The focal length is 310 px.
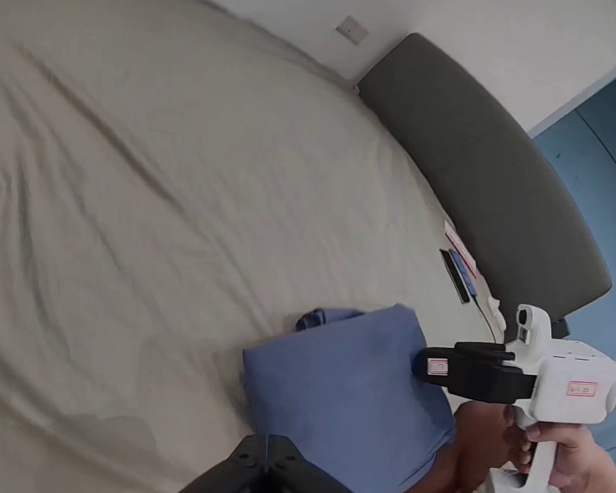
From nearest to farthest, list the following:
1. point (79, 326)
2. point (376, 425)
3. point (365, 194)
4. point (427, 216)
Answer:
point (79, 326) → point (376, 425) → point (365, 194) → point (427, 216)

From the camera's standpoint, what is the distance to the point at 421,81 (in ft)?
4.316

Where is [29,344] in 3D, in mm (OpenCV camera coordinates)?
(-151, 46, 114)

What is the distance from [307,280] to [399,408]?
0.157m

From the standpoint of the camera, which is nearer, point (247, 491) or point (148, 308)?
point (247, 491)

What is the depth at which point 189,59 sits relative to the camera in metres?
0.465

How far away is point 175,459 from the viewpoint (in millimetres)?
133

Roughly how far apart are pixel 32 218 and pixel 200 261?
0.438 ft

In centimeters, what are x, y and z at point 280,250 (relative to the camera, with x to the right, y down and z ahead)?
(-2.8, 0.4, 31.2)

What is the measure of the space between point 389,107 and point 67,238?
155.3 centimetres

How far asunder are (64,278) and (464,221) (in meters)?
1.279

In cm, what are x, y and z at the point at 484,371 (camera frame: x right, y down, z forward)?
(16.9, 10.8, 24.3)

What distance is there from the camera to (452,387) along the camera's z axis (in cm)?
26.6

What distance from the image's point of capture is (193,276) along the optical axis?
219 millimetres

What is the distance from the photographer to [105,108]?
26.0 centimetres

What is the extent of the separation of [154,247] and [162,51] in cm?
42.3

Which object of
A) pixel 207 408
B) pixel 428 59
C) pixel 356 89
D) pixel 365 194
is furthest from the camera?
pixel 356 89

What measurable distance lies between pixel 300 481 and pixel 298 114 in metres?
0.654

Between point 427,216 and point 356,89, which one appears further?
point 356,89

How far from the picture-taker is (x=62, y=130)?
0.679 feet

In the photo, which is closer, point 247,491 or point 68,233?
point 247,491

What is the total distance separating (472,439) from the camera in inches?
13.43

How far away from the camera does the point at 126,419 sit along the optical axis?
0.128 metres
